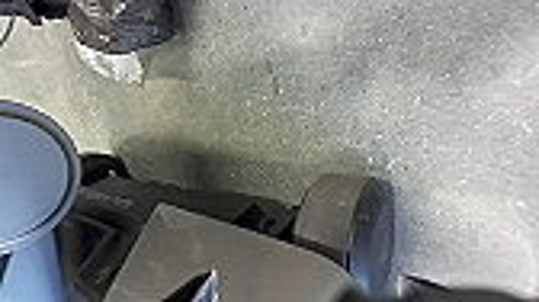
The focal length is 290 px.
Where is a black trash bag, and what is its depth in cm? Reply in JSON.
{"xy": [120, 27], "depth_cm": 36.6}
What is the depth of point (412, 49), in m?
0.273
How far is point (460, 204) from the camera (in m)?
0.295
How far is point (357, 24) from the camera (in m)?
0.291
